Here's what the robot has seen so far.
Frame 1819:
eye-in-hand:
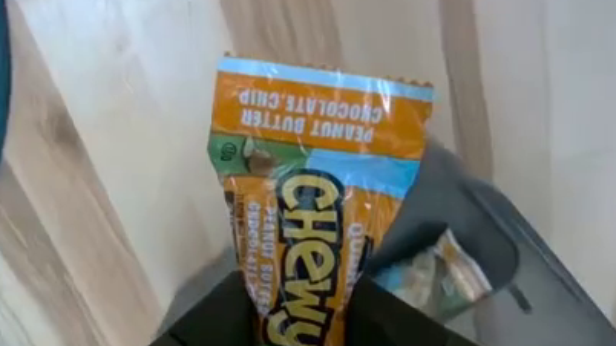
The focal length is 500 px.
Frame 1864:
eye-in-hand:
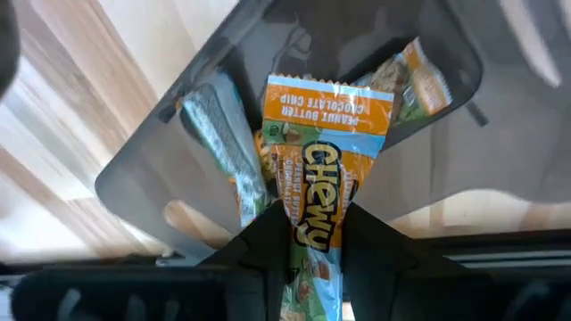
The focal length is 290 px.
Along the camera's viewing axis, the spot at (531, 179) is 8 inches out.
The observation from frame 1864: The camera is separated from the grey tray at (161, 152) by 9 inches.
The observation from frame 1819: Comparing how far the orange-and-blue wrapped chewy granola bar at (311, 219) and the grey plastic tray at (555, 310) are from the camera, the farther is the grey plastic tray.
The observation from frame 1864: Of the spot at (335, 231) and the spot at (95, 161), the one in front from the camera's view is the spot at (335, 231).
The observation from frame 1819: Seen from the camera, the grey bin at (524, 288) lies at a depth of 11 inches.
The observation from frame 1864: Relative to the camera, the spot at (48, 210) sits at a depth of 13 inches.
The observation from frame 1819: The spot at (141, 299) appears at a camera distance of 11 inches.
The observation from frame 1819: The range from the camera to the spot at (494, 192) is 10 inches.
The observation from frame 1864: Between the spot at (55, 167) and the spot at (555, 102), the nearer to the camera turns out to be the spot at (555, 102).
